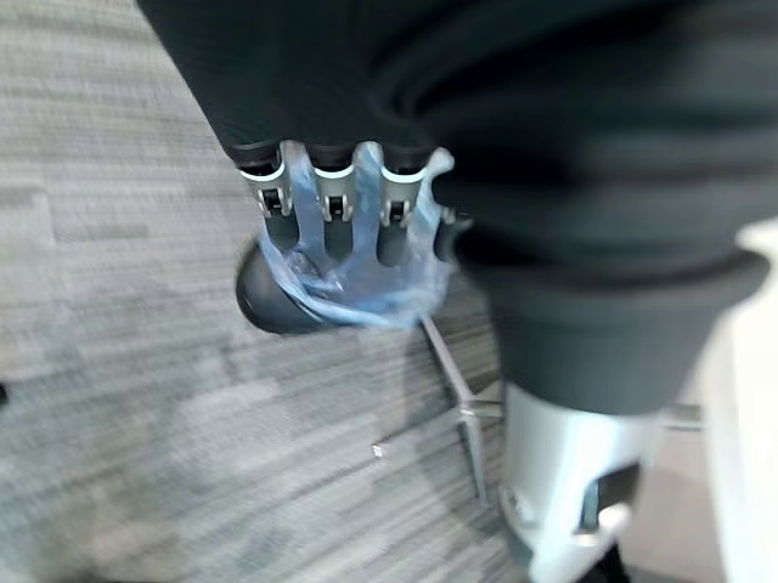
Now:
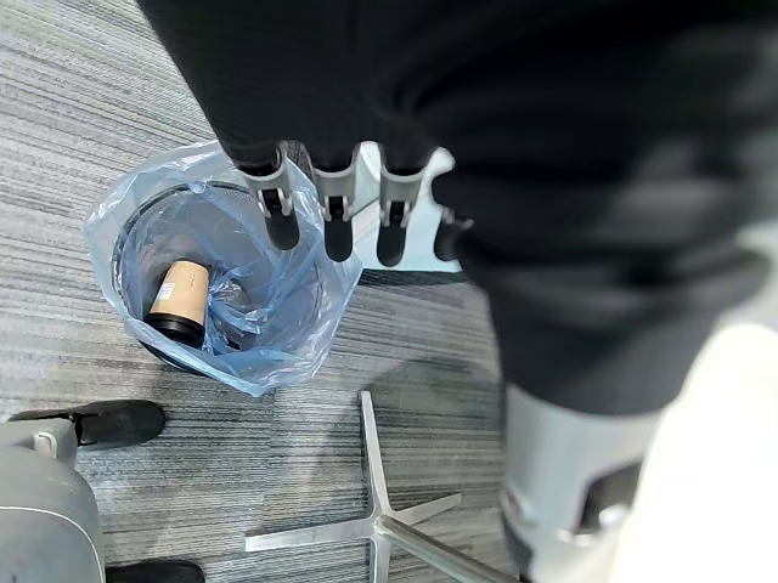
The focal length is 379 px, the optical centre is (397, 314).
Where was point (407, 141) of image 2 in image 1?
on the gripper
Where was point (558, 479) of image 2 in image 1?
on the gripper
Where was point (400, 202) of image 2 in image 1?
on the gripper
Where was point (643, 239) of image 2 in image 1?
on the gripper
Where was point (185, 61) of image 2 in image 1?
on the gripper
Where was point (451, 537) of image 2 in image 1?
hidden
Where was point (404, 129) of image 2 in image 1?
on the gripper
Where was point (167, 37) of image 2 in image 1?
on the gripper
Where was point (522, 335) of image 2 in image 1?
on the gripper
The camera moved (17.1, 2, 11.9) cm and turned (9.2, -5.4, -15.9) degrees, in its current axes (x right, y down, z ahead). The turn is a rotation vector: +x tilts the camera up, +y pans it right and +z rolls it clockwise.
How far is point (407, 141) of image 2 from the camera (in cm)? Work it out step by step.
Same point in image 1: it moves with the camera, so can't triangulate
Depth ≈ 8.5 cm
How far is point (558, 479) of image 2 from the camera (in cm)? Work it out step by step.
Same point in image 1: it moves with the camera, so can't triangulate
Depth ≈ 7.5 cm
